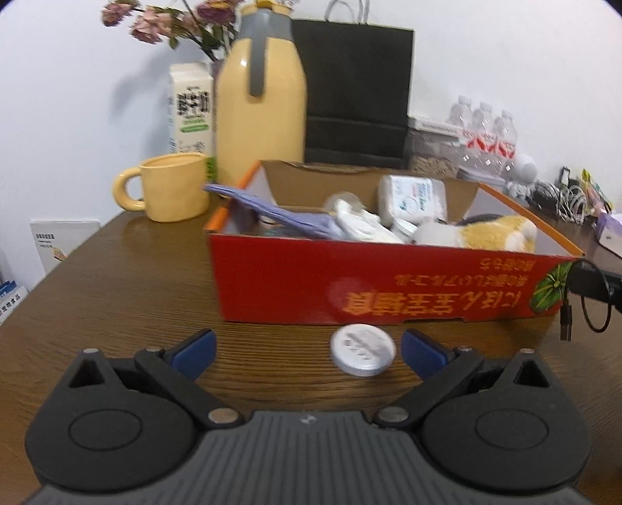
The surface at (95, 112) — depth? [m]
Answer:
0.558 m
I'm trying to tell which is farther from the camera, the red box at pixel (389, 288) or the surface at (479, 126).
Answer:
The surface at (479, 126)
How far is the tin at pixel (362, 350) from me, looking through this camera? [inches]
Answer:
6.9 in
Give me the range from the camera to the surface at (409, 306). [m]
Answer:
0.196 m
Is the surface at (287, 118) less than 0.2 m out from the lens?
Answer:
No
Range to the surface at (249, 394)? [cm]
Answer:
15.2 cm
